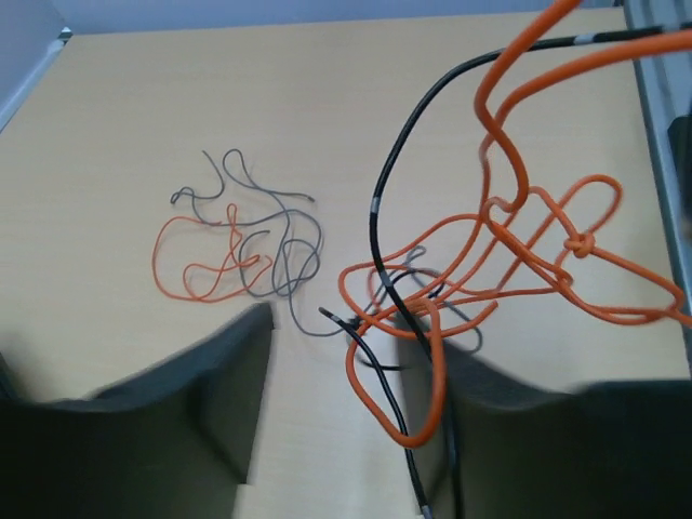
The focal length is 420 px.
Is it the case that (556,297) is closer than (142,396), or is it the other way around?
(142,396)

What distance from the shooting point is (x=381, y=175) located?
0.362 m

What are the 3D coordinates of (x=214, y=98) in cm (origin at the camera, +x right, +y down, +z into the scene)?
(-15.3, -18.9, 47.8)

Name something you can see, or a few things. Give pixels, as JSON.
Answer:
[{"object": "black wire", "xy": [375, 216]}]

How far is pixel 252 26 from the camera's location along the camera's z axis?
53.8 centimetres

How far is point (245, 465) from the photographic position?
108 mm

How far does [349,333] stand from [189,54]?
431 millimetres

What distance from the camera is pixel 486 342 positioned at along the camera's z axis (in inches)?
11.82

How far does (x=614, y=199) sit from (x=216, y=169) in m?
0.353

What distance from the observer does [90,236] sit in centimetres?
40.8

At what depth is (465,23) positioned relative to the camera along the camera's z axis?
47.2 cm

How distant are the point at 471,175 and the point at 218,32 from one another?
394 millimetres

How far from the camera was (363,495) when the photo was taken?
0.874ft

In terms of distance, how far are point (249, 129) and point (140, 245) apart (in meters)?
0.163

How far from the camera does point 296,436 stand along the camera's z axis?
290mm

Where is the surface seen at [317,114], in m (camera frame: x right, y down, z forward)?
(-0.033, -0.157, 0.439)

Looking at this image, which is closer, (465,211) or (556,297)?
(556,297)

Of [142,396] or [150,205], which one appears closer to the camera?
[142,396]
